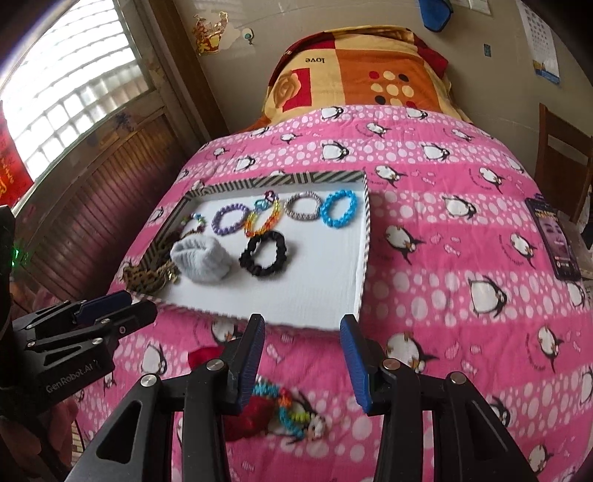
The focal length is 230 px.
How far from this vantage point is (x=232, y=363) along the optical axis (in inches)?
3.10

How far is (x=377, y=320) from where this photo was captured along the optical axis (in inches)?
8.18

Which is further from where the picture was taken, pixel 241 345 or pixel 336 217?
pixel 336 217

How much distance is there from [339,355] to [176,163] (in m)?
0.770

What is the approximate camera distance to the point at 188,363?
20.5 centimetres

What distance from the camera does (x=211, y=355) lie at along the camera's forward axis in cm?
20.8

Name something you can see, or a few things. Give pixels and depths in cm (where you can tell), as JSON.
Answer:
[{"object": "multicolour coil bracelet", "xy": [285, 404]}, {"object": "dark flat box", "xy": [552, 237]}, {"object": "red scrunchie", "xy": [248, 415], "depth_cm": 16.5}, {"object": "black scrunchie", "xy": [264, 253], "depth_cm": 29.0}, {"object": "striped-rim white tray", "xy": [365, 237]}]

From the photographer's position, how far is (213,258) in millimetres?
255

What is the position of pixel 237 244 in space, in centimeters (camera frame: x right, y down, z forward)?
(-8.5, -2.7, 31.2)

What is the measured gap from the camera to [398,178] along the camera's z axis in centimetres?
32.1

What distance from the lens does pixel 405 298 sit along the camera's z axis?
0.698 ft

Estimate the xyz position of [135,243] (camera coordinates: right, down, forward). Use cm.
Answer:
(-34.2, -4.1, 39.2)

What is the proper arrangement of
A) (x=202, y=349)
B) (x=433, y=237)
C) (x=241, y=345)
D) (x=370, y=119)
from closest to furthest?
1. (x=241, y=345)
2. (x=202, y=349)
3. (x=433, y=237)
4. (x=370, y=119)

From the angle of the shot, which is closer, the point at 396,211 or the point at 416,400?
the point at 416,400

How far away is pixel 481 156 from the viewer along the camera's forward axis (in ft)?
0.947

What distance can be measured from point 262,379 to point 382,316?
12.9 cm

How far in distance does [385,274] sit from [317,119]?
0.398 meters

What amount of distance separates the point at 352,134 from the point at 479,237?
12.10 inches
